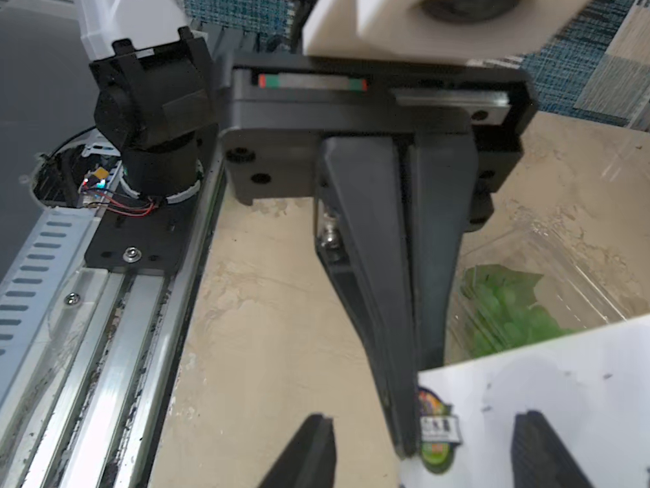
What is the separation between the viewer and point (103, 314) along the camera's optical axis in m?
0.402

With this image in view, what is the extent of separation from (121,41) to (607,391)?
14.64 inches

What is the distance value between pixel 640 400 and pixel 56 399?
375mm

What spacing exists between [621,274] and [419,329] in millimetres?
499

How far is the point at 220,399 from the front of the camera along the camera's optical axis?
0.368 m

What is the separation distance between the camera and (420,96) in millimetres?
134

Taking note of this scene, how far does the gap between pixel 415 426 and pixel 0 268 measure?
0.405 meters

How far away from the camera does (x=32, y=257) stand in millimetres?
423

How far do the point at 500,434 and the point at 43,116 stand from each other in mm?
560

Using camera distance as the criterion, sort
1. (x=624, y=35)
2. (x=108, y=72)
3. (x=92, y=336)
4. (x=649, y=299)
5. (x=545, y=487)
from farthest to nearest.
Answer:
(x=624, y=35)
(x=649, y=299)
(x=92, y=336)
(x=108, y=72)
(x=545, y=487)

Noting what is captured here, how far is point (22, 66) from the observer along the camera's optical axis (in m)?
0.564

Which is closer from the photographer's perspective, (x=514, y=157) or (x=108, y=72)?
(x=514, y=157)

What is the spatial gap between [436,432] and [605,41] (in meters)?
0.785

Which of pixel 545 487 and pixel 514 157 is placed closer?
pixel 545 487

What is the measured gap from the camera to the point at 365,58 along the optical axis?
5.18 inches

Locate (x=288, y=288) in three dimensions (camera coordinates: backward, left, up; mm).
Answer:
(-430, 28, -37)

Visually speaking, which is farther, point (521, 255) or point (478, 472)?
point (521, 255)

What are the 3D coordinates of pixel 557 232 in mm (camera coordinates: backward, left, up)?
(-513, -300, 12)

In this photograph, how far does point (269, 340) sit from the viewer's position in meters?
0.399

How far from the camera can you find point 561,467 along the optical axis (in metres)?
0.073

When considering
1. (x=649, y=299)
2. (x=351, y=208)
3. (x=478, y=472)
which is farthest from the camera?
(x=649, y=299)

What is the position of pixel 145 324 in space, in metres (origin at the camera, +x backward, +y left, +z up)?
(-0.401, 0.137, -0.057)

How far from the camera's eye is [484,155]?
0.149 metres
